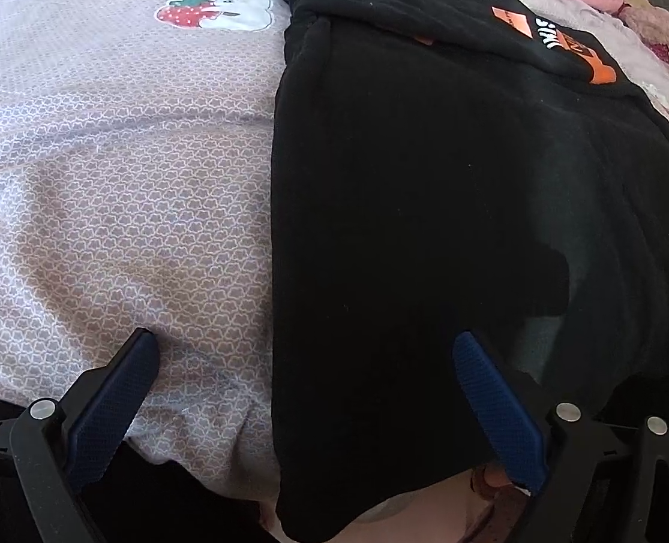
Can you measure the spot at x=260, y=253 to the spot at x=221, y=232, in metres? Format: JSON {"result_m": 0.016}
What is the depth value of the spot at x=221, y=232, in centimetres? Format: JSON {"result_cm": 12.2}
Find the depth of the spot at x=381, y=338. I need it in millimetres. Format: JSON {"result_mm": 113}
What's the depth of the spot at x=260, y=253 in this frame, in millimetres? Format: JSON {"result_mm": 121}
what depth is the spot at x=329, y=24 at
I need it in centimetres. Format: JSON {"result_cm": 18.5}
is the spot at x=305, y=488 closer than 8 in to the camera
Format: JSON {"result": true}
